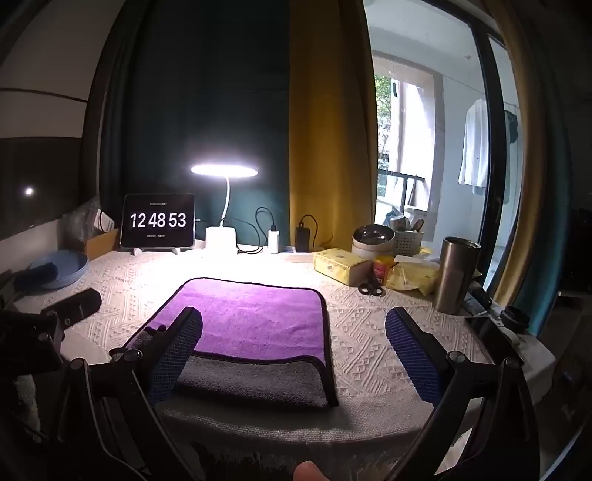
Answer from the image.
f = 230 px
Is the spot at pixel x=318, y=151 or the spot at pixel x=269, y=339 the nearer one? the spot at pixel x=269, y=339
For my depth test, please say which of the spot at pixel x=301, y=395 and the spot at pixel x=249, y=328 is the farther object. the spot at pixel x=249, y=328
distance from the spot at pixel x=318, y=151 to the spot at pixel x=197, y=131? approximately 38.3 cm
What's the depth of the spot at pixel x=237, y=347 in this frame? approximately 29.5 cm
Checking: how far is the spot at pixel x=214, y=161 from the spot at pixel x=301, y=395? approximately 64.6 cm
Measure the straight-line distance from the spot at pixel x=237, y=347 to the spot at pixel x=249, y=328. approximately 4.9 cm
